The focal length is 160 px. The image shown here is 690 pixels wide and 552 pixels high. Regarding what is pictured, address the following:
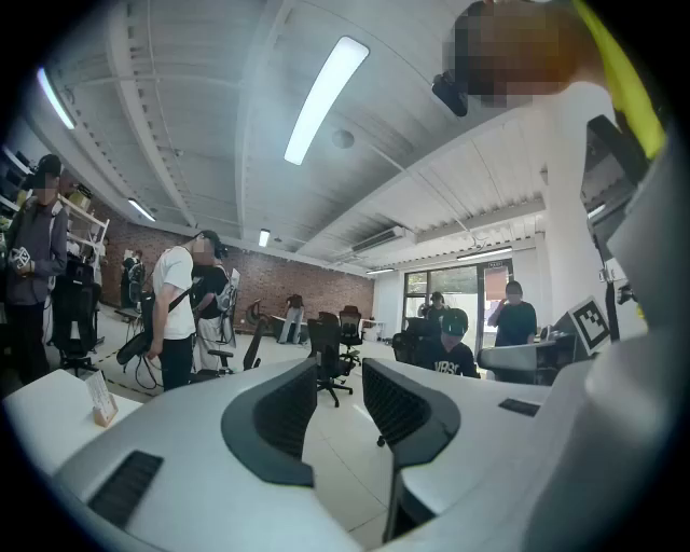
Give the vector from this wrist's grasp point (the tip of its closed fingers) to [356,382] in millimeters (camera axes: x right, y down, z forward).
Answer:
(163, 1625, 2191)

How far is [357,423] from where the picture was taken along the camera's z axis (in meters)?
1.310

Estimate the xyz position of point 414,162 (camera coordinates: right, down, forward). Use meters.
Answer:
(0.723, -1.197, 1.425)

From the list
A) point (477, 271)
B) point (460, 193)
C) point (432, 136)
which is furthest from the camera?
point (477, 271)

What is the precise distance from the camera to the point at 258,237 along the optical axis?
4180 millimetres

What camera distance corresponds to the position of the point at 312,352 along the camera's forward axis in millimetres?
1884

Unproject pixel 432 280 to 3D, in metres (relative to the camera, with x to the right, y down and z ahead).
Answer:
(2.732, 0.146, 4.728)

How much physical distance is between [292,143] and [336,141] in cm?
38.3

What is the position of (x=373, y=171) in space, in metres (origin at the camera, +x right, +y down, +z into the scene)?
(0.360, -1.341, 1.863)

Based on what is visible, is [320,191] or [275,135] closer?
[275,135]

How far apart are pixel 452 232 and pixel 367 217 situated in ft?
5.608

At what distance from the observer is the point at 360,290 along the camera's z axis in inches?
240.92

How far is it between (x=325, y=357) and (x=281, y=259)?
3834 mm

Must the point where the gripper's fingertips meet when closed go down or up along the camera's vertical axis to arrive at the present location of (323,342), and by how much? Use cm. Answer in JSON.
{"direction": "down", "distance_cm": 71.6}

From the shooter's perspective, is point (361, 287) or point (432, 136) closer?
point (432, 136)

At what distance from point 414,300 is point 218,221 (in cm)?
602.1

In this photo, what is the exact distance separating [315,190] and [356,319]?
8.748 feet

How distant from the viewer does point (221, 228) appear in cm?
373.0

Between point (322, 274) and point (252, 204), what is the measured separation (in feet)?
10.539

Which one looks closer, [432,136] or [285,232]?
[432,136]

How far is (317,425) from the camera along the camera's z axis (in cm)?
122.5

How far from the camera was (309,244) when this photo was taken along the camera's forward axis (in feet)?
14.322

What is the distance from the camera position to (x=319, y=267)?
5.454 metres

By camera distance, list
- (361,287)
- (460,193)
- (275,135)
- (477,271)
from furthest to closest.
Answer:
1. (361,287)
2. (477,271)
3. (460,193)
4. (275,135)

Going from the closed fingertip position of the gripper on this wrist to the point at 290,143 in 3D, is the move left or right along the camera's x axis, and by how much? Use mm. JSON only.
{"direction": "left", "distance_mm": 480}

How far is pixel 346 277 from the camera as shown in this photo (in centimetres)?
592.0

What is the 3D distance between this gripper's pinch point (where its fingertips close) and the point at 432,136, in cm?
202.4
